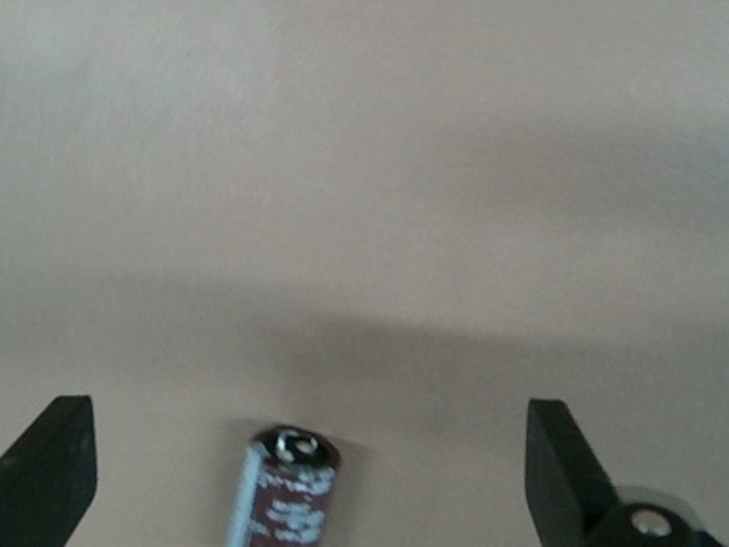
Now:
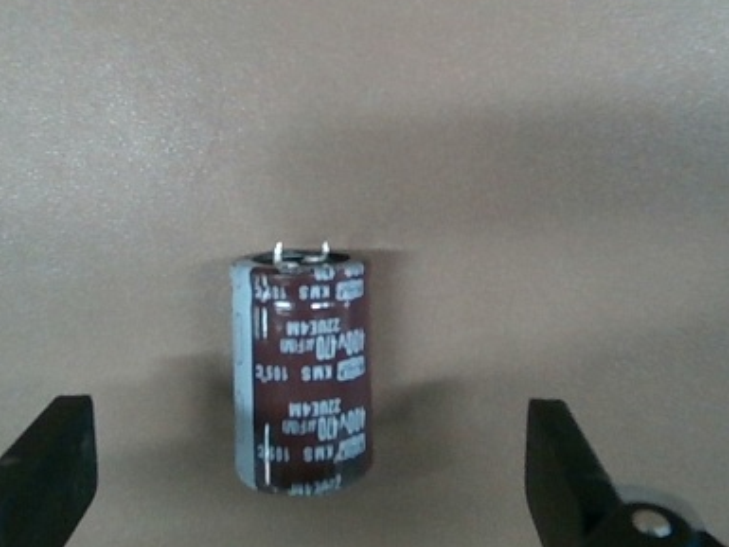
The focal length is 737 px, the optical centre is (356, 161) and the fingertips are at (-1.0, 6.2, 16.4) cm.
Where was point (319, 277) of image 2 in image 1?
[301, 478]
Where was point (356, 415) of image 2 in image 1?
out of view
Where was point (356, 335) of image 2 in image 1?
[318, 515]
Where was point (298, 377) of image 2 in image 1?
[273, 535]
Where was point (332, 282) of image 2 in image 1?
[309, 483]
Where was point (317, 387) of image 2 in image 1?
[284, 544]
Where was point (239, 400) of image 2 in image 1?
[233, 529]
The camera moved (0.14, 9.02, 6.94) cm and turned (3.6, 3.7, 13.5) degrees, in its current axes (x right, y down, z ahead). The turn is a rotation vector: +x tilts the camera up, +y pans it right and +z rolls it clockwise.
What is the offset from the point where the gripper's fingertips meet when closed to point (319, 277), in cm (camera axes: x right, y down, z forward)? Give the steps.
In image 1: (301, 478)
Lens distortion: small
Corrected for the turn = (301, 478) rotated by (-3.6, -3.7, -13.5) degrees = (335, 545)
Parallax in y = 545 - 277 = 268 px
Pixels from centre = 545 - 161 = 384 px
Depth = (focal length · move down - pixels from centre · move ahead) / parallax = (737 · 9.02 - 384 · 6.94) / 268 = (6647.74 - 2664.96) / 268 = 3982.78 / 268 = 14.9 cm
Right of the camera = (x - centre x) · depth / focal length = (319 - 356) · 14.9 / 737 = -0.7 cm
Down from the camera = (y - centre y) · depth / focal length = (277 - 161) · 14.9 / 737 = 2.3 cm
Offset = (right, down, depth) - fingertips = (-0.7, 2.3, 14.9) - (-1.0, 6.2, 16.4) = (0.3, -3.9, -1.5) cm
Is that point where the fingertips would close? no
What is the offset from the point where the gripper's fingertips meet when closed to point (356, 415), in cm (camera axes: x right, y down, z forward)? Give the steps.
In image 1: out of view, so can't triangulate
Depth ≈ 15.1 cm
Right of the camera = (x - centre x) · depth / focal length = (356 - 356) · 15.1 / 737 = 0.0 cm
Down from the camera = (y - centre y) · depth / focal length = (415 - 161) · 15.1 / 737 = 5.2 cm
Offset = (right, down, depth) - fingertips = (0.0, 5.2, 15.1) - (-1.0, 6.2, 16.4) = (1.0, -1.0, -1.3) cm
Is that point where the fingertips would close? maybe
